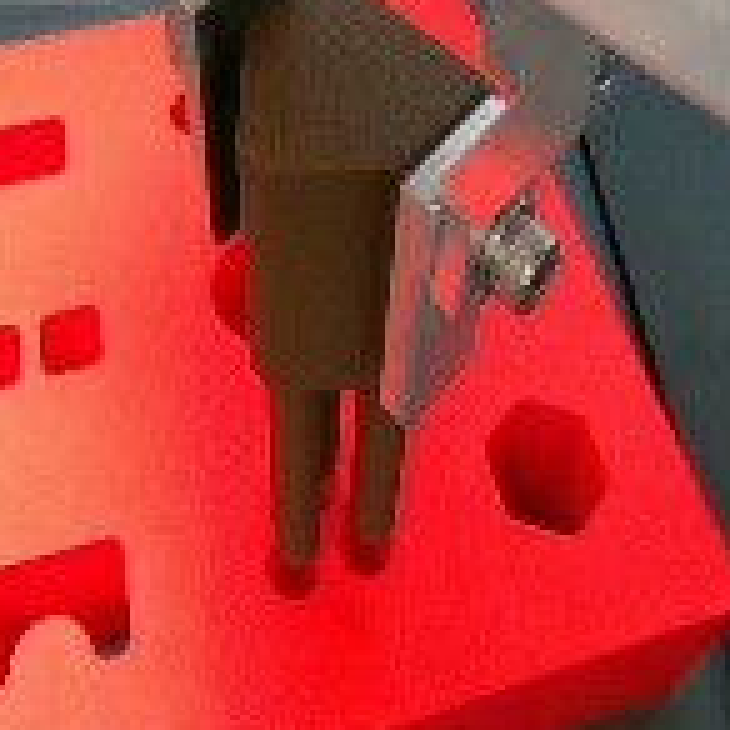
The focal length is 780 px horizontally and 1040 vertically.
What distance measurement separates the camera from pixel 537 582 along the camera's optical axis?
21.2 cm

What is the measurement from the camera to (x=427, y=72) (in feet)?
0.436

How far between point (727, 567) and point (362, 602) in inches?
3.97

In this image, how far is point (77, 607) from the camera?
0.219 meters

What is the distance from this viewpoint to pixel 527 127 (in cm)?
10.9

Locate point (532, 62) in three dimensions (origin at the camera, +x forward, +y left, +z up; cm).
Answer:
(10.5, -2.1, 2.9)

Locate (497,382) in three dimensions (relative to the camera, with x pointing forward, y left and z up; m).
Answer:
(0.243, -0.040, -0.004)

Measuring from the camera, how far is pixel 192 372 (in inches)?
9.18

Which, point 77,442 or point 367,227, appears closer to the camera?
point 367,227

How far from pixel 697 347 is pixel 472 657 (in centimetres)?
15.0

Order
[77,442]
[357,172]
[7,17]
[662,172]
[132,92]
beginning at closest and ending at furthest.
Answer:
[357,172]
[77,442]
[132,92]
[662,172]
[7,17]

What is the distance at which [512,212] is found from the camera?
0.111 meters

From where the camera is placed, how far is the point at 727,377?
288 mm

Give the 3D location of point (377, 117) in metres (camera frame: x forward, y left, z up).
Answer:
(0.126, -0.002, 0.029)

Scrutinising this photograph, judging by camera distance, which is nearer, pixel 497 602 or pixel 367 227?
pixel 367 227

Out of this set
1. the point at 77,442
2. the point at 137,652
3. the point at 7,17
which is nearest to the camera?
the point at 137,652

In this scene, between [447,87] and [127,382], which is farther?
[127,382]

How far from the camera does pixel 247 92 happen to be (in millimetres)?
130

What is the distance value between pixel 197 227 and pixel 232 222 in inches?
4.13

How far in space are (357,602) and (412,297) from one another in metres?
0.096

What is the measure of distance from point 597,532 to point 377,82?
0.130 m

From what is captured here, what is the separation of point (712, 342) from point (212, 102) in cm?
21.9

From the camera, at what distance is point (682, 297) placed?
1.019ft
